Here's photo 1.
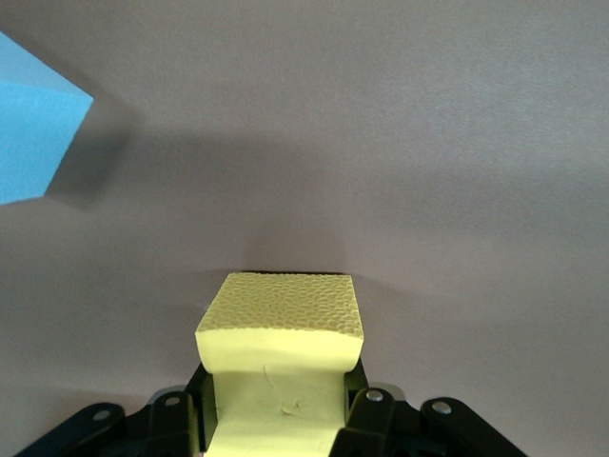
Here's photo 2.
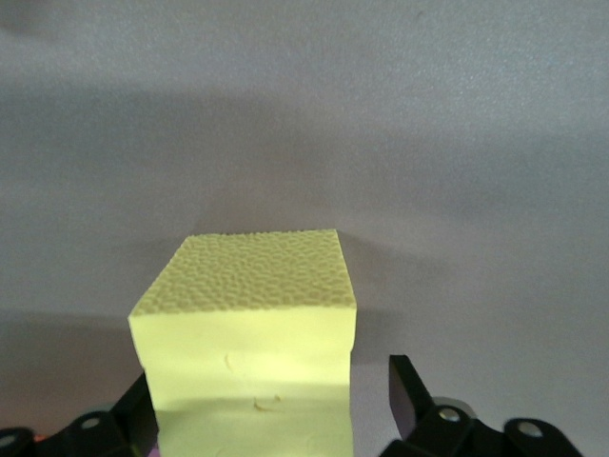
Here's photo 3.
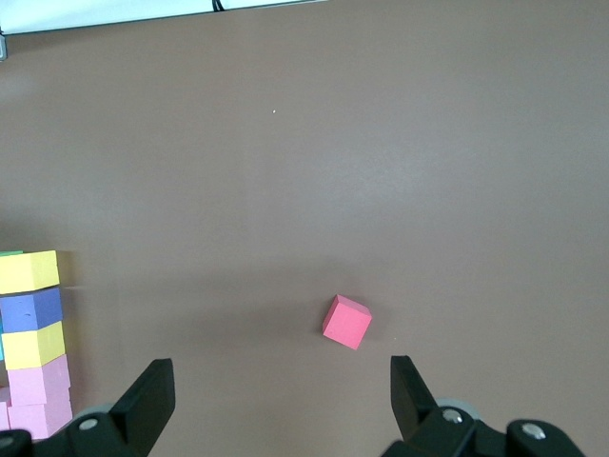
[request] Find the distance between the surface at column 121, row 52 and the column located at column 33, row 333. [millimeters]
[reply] 501 millimeters.
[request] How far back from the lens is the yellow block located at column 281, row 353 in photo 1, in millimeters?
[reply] 125 millimeters.
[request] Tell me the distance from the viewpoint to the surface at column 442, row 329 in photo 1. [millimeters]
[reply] 195 millimeters.
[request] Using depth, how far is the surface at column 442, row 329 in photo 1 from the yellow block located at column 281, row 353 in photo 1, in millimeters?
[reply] 108 millimeters.
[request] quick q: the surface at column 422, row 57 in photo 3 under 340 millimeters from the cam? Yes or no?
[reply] No.
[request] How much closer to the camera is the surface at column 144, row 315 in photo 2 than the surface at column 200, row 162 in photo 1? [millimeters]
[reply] 83 millimeters.
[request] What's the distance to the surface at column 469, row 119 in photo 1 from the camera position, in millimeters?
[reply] 170 millimeters.
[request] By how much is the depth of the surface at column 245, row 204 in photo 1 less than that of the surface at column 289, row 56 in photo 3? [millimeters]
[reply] 445 millimeters.
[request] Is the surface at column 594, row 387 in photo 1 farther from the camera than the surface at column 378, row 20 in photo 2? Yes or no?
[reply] Yes.
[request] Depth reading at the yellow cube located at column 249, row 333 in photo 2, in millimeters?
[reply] 97 millimeters.
